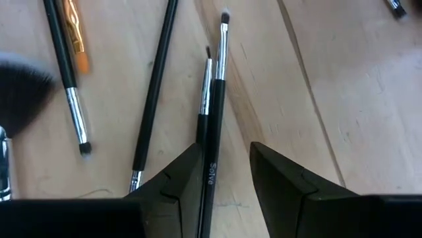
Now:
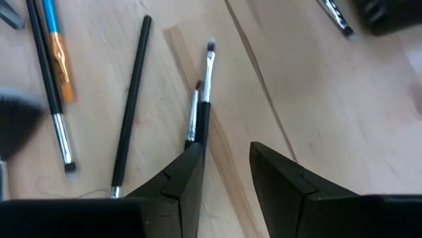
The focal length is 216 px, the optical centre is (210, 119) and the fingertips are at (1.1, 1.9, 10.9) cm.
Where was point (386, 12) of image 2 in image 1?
out of view
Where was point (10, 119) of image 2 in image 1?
[15, 91]
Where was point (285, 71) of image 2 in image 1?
[327, 51]
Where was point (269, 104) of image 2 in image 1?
[307, 88]
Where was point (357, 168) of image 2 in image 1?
[394, 161]
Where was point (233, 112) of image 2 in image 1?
[267, 94]
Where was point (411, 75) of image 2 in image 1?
out of view
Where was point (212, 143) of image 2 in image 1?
[243, 126]
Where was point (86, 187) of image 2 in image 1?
[104, 171]
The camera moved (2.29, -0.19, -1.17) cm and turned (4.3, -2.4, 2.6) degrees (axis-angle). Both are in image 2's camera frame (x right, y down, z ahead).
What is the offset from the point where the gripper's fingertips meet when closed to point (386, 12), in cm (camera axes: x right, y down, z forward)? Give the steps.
In image 1: out of view, so can't triangulate
Estimated depth ≈ 11.1 cm
Right of the camera ≈ 9.2 cm
Down from the camera ≈ -5.6 cm
Offset = (right, down, depth) − fingertips = (9.2, -5.6, 11.1) − (1.1, 1.9, 10.9) = (8.1, -7.5, 0.2) cm
Would the fingertips close on that exact spot? no
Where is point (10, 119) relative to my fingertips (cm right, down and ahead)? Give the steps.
In image 1: (15, 91)
Lens distortion: small
Corrected for the turn = (15, 91) rotated by (-4.3, 2.4, -2.6) degrees = (31, 116)
Parallax in x = 31 − 10 = 21 px
Pixels from centre = 31 − 210 = -179 px
Depth = (focal length × move right − pixels from centre × move ahead) / parallax = (216 × 2.29 − (-179) × (-1.17)) / 21 = (494.64 − 209.43) / 21 = 285.21 / 21 = 13.6 cm
Right of the camera ≈ -12.8 cm
Down from the camera ≈ 0.0 cm
Offset = (right, down, depth) − fingertips = (-12.8, 0.0, 13.6) − (1.1, 1.9, 10.9) = (-13.9, -1.9, 2.7) cm
Would the fingertips close on that exact spot? no
